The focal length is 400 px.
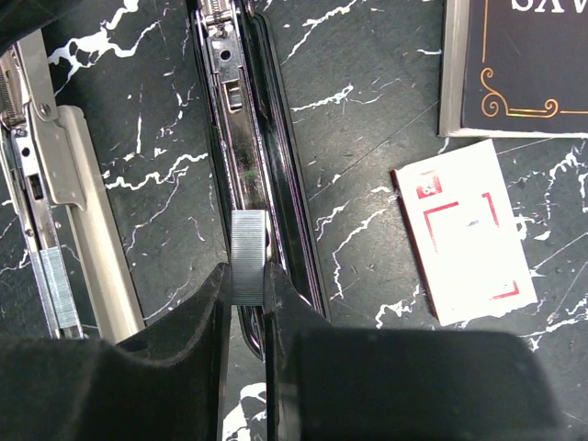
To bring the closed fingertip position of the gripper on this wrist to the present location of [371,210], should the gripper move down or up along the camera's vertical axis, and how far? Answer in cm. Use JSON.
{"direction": "up", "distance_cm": 2.3}

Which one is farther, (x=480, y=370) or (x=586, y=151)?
(x=586, y=151)

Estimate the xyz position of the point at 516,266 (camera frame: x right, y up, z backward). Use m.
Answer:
(0.088, -0.019, -0.163)

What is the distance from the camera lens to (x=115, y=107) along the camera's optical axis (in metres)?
0.185

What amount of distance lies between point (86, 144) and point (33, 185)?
0.101 feet

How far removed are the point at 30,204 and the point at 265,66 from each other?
117 millimetres

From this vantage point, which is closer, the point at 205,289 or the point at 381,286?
the point at 205,289

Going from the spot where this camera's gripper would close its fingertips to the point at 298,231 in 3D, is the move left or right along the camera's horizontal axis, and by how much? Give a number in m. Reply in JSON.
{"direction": "right", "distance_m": 0.018}

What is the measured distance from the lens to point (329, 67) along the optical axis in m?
0.174

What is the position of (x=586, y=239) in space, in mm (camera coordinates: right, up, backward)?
(120, -8, -170)

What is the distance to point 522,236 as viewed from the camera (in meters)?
0.172

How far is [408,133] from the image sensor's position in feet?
0.569

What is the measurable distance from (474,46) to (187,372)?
0.474ft

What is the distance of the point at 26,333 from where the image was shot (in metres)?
0.200

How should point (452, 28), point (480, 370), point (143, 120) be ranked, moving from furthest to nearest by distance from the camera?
point (143, 120)
point (452, 28)
point (480, 370)

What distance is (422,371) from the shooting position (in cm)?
3.3

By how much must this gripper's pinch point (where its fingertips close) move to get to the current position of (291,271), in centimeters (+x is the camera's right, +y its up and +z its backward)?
(1.6, -0.2, -1.5)

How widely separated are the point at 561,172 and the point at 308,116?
0.351 ft

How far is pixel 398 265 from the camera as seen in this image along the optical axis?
0.178m

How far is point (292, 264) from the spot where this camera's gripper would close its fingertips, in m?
0.022

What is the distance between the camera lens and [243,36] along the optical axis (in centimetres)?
15.0

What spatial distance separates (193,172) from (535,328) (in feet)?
0.542

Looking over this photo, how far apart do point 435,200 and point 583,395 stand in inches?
4.20

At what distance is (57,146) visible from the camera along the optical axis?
0.171m

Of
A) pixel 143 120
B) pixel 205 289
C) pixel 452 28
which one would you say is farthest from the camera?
pixel 143 120

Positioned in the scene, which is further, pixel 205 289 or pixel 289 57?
pixel 289 57

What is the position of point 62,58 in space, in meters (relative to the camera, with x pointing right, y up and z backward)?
(-0.112, 0.078, -0.185)
